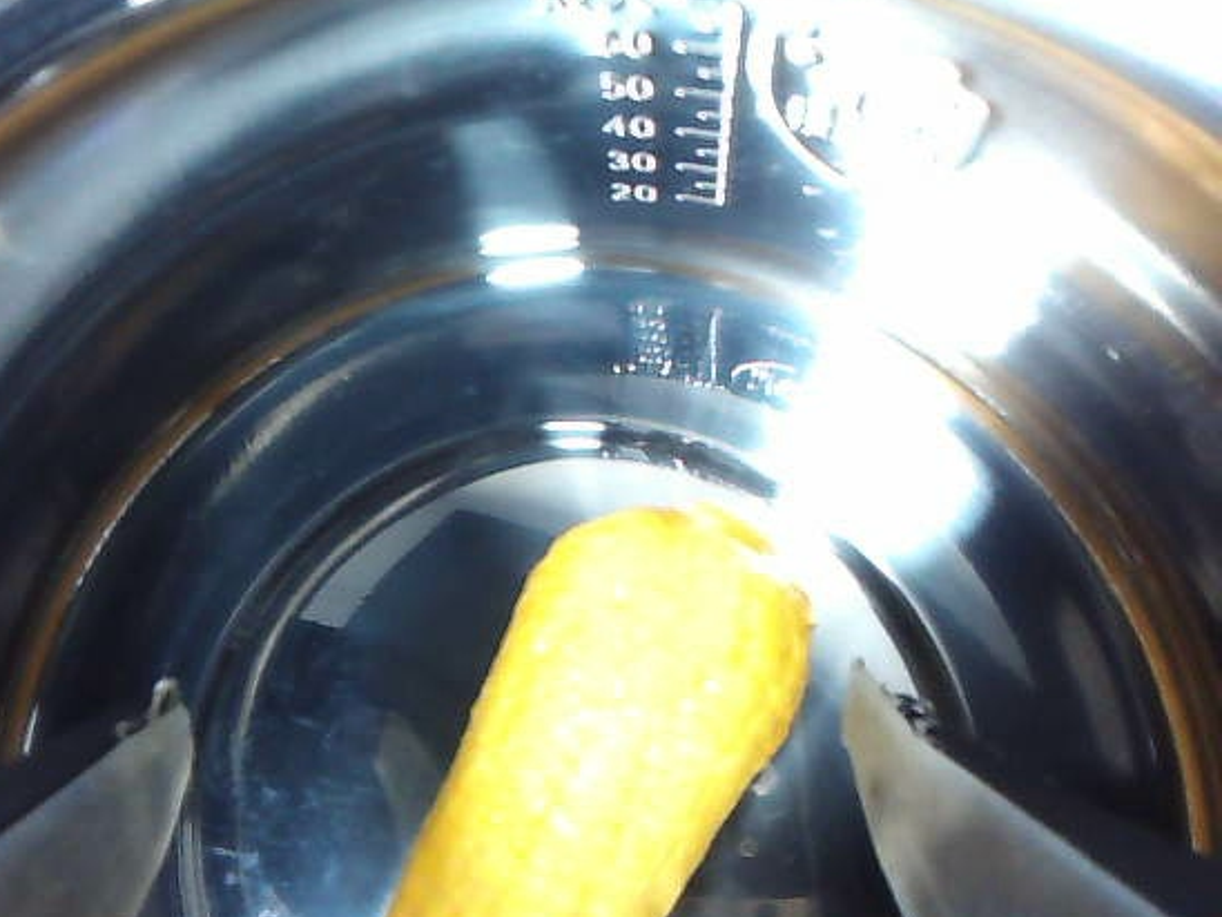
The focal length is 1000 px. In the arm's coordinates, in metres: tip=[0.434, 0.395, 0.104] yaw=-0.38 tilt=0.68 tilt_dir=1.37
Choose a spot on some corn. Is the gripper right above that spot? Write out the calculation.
Corn: pixel (638, 697)
Spot straight below the gripper: (525, 711)
Gap right in the image ≈ 0.015 m
Gap up in the image ≈ 0.000 m
Image right, in the arm's axes = (cos(yaw), sin(yaw)) = (cos(-0.38), sin(-0.38)) = (0.929, -0.371)
Image up, in the arm's axes = (-sin(yaw), cos(yaw)) = (0.371, 0.929)
Move = gap right · image right + gap up · image up = 0.015 · (0.929, -0.371) + 0.000 · (0.371, 0.929) = (0.014, -0.006) m
Target = tip + move = (0.434, 0.395) + (0.014, -0.006) = (0.448, 0.389) m
Length of the move = √(0.014² + (-0.006)²) = 0.015 m
Lined up (within 0.02 m)? 0.015 < 0.02, so yes
